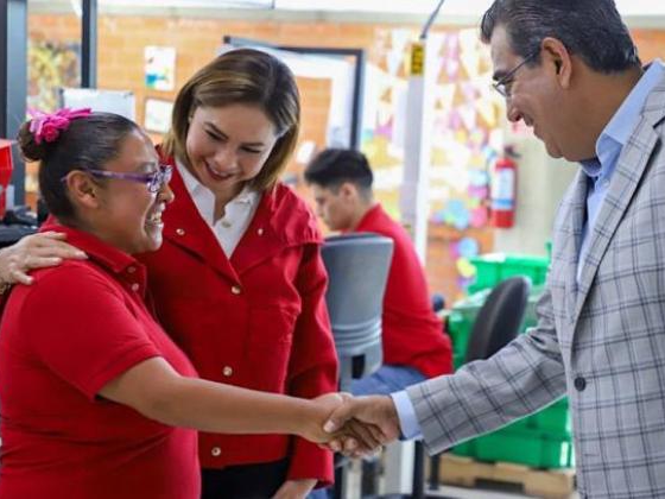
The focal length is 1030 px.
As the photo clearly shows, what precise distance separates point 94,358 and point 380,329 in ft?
6.42

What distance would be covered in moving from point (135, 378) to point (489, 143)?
486cm

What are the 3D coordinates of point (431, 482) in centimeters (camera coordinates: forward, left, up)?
(453, -44, -103)

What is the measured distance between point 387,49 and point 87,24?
3.73 meters

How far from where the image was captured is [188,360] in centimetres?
172

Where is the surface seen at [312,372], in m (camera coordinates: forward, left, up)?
(2.06, 0.04, -0.25)

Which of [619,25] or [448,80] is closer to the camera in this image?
[619,25]

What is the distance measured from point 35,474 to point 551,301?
902 mm

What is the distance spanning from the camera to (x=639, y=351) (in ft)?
4.73

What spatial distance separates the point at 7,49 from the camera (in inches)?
102

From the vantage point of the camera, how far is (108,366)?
1.46 metres

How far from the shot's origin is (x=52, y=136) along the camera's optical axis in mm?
1637

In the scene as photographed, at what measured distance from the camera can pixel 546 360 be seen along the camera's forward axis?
6.20ft

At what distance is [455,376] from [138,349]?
2.33 feet

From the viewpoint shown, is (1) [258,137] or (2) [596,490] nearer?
(2) [596,490]

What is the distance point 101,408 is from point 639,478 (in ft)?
2.58

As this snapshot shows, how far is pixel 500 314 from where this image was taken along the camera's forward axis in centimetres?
387

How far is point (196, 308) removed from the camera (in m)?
1.86

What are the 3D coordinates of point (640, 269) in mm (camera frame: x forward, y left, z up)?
(1442, -434, -28)

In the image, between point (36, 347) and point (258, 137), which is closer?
point (36, 347)

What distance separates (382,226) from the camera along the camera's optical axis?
150 inches

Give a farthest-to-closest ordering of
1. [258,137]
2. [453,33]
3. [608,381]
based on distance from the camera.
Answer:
[453,33] > [258,137] > [608,381]

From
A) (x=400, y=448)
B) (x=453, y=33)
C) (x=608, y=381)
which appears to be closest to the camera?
(x=608, y=381)
